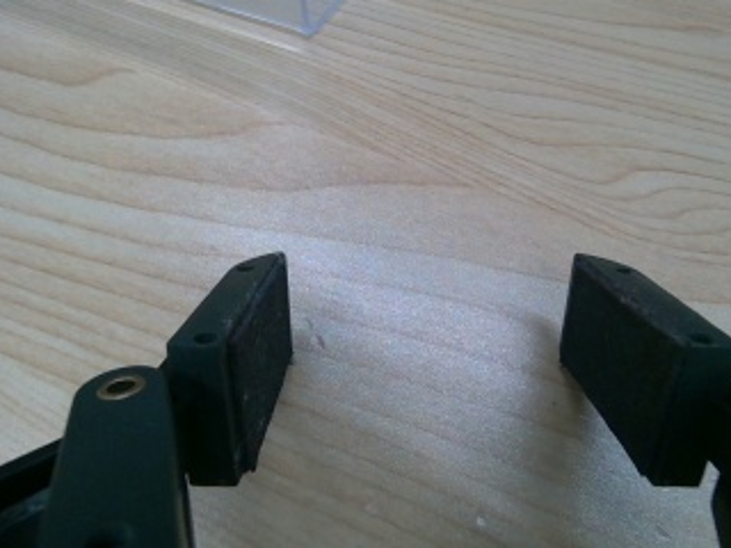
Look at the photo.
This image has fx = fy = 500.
- the point at (464, 496) depth from viewpoint: 3.9 inches.
- camera-to-point at (51, 204) distance: 5.2 inches.
- range to the point at (691, 218): 5.0 inches.
- direct distance the point at (691, 218)–the point at (350, 106): 3.9 inches.
- spatial distance the point at (540, 501) to the point at (51, 204): 5.4 inches.
- depth order the point at (677, 270) vs the point at (540, 501) - farther: The point at (677, 270).
